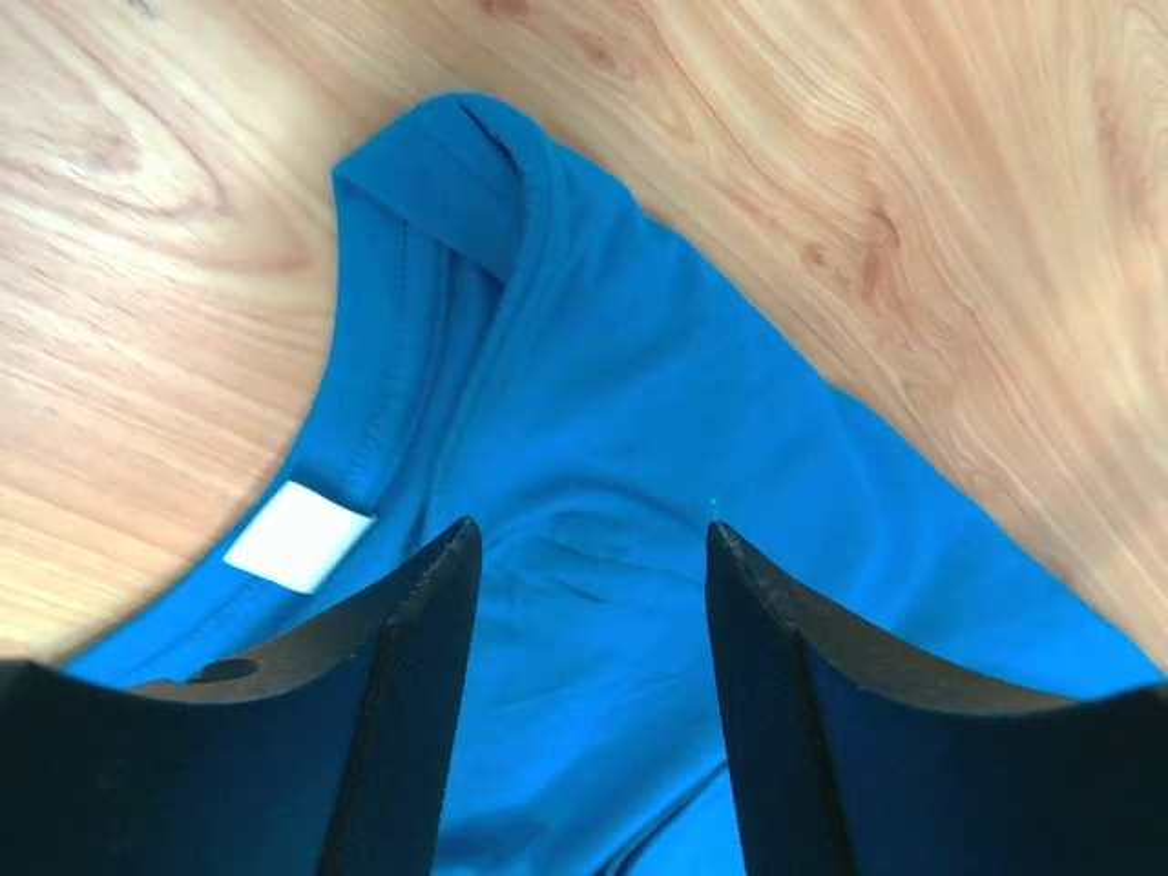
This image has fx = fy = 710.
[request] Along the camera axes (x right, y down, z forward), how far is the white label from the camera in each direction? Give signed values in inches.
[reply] [-2.7, 0.8, 6.5]
